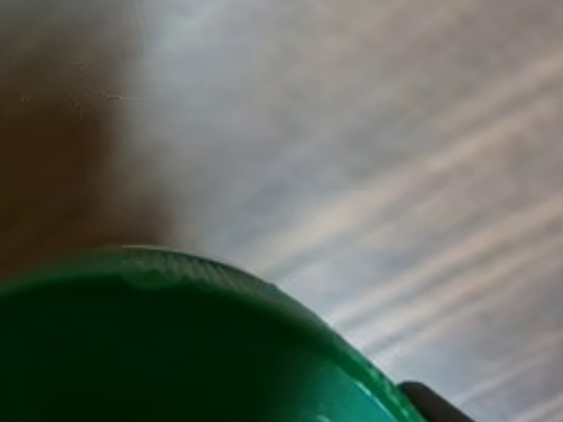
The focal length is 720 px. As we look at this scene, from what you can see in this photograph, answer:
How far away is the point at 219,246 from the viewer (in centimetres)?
17.2

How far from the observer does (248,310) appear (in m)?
0.071

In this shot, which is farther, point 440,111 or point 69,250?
point 440,111

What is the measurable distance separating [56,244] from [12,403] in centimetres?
9.7

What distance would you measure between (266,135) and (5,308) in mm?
108

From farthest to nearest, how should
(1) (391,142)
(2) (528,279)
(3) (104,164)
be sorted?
(2) (528,279)
(1) (391,142)
(3) (104,164)

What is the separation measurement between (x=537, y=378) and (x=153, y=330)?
16.8 centimetres

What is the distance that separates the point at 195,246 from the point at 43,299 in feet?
0.339

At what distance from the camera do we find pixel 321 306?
7.30 inches

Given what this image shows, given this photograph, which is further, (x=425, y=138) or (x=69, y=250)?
(x=425, y=138)

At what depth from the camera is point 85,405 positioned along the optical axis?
0.067 metres

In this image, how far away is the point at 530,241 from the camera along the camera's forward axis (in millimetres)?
200

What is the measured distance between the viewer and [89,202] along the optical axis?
0.158 m

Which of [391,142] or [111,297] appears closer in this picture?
[111,297]

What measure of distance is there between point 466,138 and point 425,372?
6.2 centimetres

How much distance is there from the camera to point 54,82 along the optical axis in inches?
5.81

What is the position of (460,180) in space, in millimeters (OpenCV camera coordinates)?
(42, -8, 188)

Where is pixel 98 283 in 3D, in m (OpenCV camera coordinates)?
(-0.018, 0.007, 0.068)

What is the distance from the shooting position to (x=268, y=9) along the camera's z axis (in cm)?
15.9

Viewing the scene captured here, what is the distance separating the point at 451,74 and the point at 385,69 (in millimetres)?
17

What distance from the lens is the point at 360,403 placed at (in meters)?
0.072

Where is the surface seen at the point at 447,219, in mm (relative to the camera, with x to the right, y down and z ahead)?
(39, 2, 190)

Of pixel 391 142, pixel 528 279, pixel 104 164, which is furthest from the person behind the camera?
pixel 528 279
